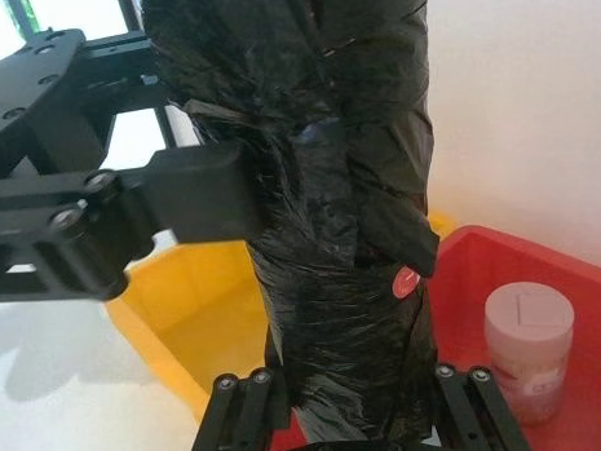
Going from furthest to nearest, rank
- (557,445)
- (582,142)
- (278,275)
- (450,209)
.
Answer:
(450,209) → (582,142) → (557,445) → (278,275)

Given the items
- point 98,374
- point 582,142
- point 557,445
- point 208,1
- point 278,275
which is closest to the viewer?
point 208,1

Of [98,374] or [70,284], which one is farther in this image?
[98,374]

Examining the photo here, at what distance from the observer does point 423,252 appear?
12.0cm

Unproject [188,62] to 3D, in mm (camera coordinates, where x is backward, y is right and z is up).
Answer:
(-95, -21, 30)

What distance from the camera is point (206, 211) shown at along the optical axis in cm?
10.8

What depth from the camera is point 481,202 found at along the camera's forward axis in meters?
0.477

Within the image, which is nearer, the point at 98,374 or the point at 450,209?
the point at 98,374

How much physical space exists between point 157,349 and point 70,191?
275mm

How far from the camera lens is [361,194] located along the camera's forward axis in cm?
10.6

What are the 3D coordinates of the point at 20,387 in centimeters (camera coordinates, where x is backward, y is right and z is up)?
(-44.2, -23.8, -13.7)

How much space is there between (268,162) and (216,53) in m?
0.023

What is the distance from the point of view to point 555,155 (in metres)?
0.395

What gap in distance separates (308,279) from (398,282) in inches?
0.88

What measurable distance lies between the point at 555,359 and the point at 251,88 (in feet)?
0.867

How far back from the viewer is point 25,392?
43.5 cm

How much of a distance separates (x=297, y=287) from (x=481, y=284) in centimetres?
32.2

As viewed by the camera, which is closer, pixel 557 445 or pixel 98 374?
pixel 557 445

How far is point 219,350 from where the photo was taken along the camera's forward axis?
1.440 ft

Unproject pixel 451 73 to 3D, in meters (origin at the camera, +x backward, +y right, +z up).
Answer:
(-0.446, 0.136, 0.137)

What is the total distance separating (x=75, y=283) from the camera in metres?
0.090

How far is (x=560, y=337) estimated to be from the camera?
27.7 centimetres
